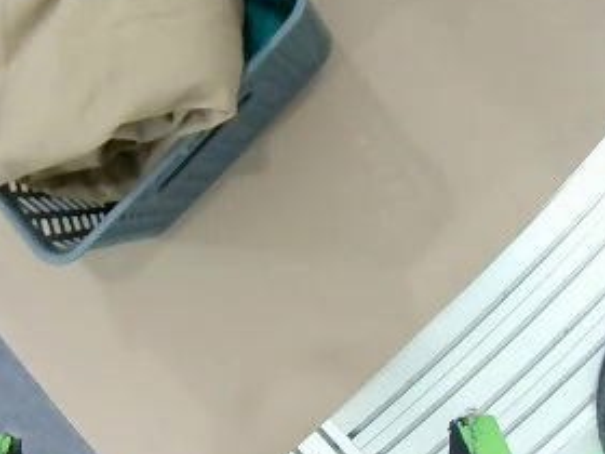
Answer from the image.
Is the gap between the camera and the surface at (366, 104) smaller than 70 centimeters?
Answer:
Yes
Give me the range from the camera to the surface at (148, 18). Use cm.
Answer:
36.8 centimeters
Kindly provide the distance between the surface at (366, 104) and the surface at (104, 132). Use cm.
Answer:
21.6 centimeters
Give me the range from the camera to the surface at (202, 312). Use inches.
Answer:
21.5 inches
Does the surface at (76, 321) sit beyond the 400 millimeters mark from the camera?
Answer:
Yes
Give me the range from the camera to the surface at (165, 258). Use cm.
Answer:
55.2 centimeters
